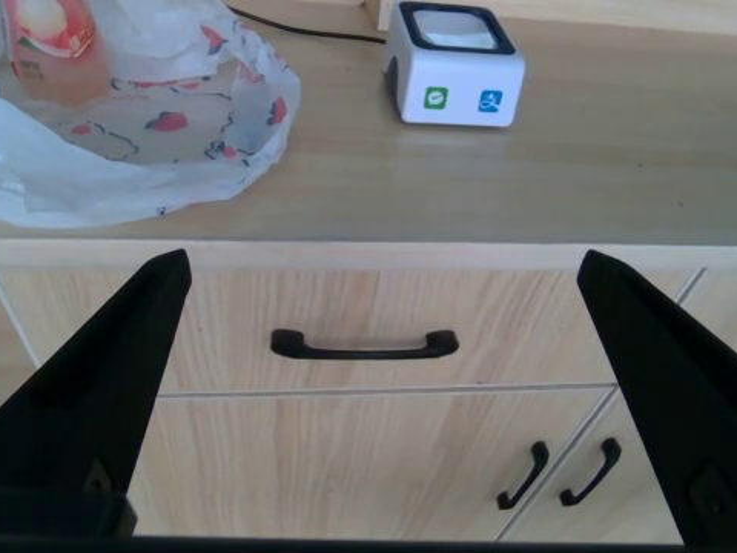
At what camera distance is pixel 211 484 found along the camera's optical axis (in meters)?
0.458

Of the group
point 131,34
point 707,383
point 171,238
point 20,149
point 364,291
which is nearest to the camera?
point 707,383

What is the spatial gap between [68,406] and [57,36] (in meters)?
0.368

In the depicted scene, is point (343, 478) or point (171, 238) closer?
point (171, 238)

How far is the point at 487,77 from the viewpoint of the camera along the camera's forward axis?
39.1cm

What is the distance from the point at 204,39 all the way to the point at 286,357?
272mm

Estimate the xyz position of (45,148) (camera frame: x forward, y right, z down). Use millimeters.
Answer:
(216, -142, -57)

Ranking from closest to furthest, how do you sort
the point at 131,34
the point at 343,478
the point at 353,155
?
the point at 353,155 → the point at 131,34 → the point at 343,478

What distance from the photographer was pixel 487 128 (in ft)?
1.369

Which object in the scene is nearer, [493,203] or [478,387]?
[493,203]

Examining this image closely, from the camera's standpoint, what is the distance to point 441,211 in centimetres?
31.3

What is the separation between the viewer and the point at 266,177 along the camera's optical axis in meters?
0.321

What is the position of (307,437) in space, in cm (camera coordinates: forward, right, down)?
(41.5, -5.0, 13.4)

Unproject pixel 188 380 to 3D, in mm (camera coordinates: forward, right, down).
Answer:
(348, -126, 73)

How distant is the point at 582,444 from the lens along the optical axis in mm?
478

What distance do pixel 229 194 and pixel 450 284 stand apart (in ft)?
0.461

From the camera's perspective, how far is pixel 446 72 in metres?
0.384

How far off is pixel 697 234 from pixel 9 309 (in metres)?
0.431

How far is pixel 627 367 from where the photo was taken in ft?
0.356

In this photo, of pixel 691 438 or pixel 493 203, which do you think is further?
pixel 493 203

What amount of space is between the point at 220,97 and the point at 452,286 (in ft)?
0.792

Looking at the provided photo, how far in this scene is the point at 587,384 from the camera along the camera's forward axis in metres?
0.405

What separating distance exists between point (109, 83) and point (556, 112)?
383 mm
